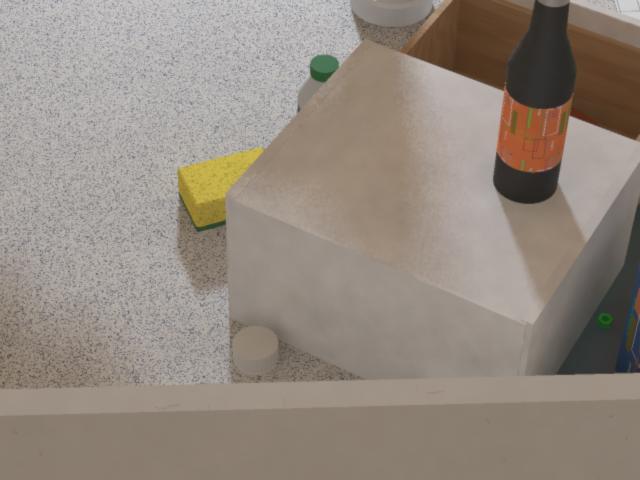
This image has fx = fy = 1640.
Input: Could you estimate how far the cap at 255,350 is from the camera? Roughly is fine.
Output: 1.6 m
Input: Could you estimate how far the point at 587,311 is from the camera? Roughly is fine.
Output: 1.6 m
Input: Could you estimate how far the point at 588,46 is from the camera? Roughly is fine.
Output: 1.8 m
